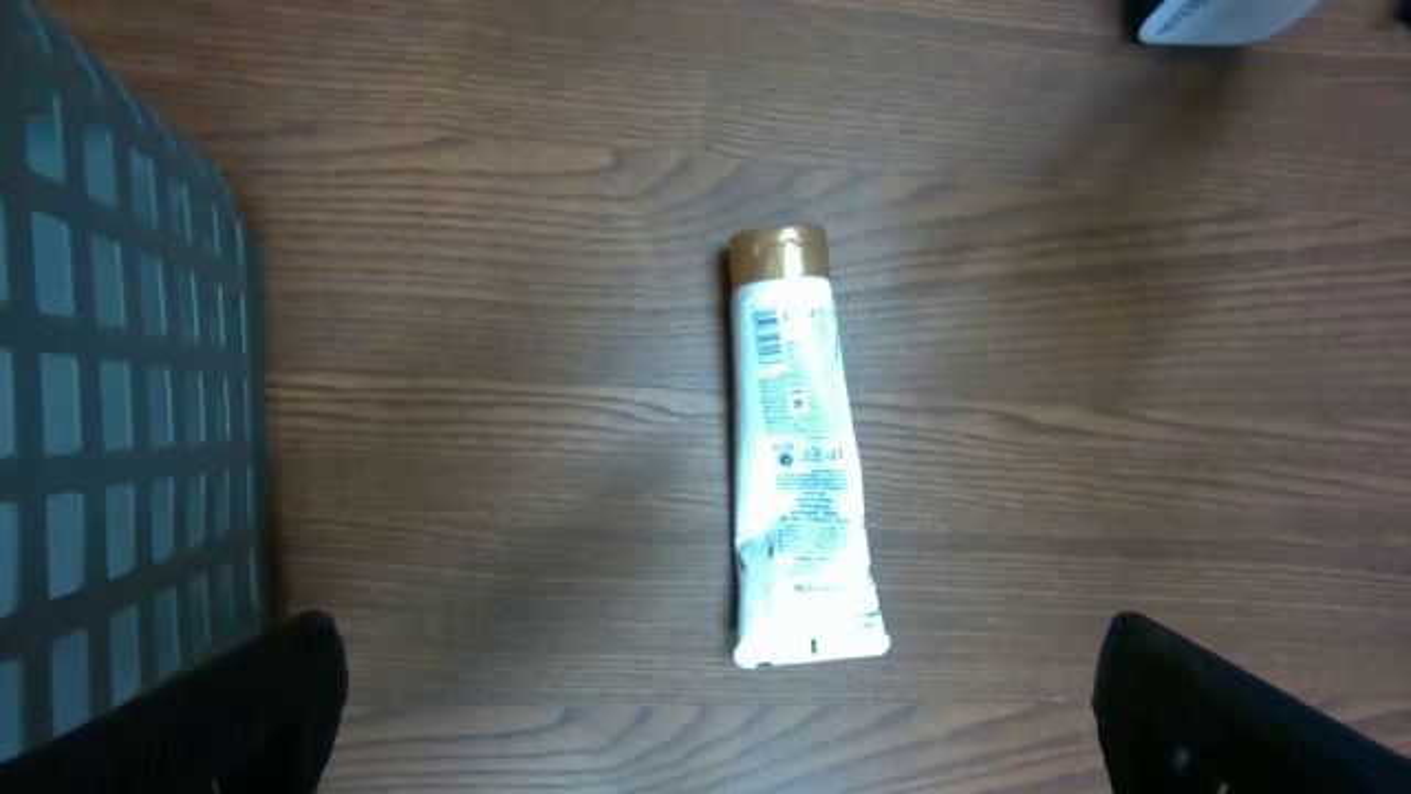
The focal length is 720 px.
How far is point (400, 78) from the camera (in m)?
0.354
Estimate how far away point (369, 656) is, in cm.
34.5
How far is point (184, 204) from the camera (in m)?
0.253
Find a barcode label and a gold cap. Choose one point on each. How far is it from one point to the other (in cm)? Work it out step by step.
Barcode label: pixel (766, 318), depth: about 33.0 cm
Gold cap: pixel (781, 252), depth: about 33.1 cm
Difference across the image: about 3.1 cm
Depth difference = 33.1 - 33.0 = 0.1 cm
Total distance = sqrt(difference across the image^2 + depth difference^2) = sqrt(3.1^2 + 0.1^2) = 3.1 cm
